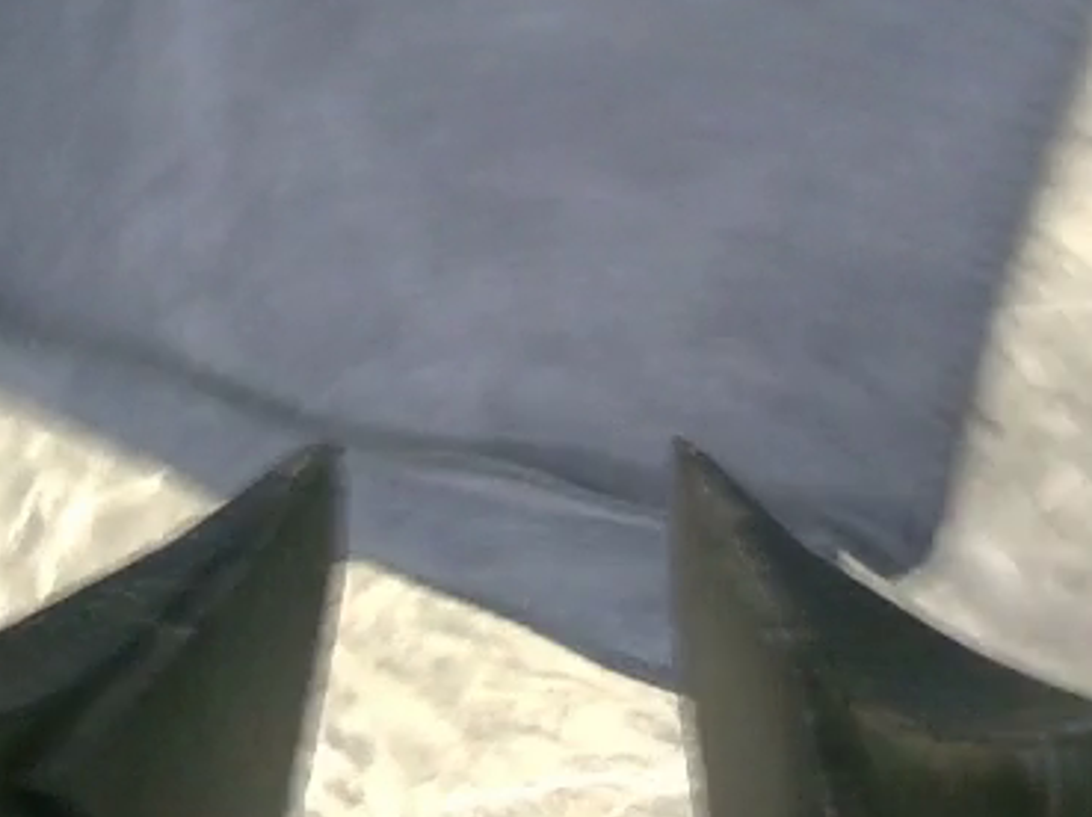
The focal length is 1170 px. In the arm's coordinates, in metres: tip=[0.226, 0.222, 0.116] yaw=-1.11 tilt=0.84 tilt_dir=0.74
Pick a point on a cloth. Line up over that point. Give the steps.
Cloth: at (489, 57)
Where the gripper would land: (669, 380)
Gap right in the image ~ -0.038 m
Gap up in the image ~ 0.069 m
Image right, in the arm's axes = (cos(yaw), sin(yaw)) = (cos(-1.11), sin(-1.11)) = (0.445, -0.896)
Image up, in the arm's axes = (-sin(yaw), cos(yaw)) = (0.896, 0.445)
Move = gap right * image right + gap up * image up = -0.038 * (0.445, -0.896) + 0.069 * (0.896, 0.445) = (0.045, 0.065) m
Target = tip + move = (0.226, 0.222) + (0.045, 0.065) = (0.271, 0.287) m
Length of the move = sqrt(0.045**2 + 0.065**2) = 0.079 m
Lined up before the move (within 0.02 m)? 0.079 >= 0.02, so no
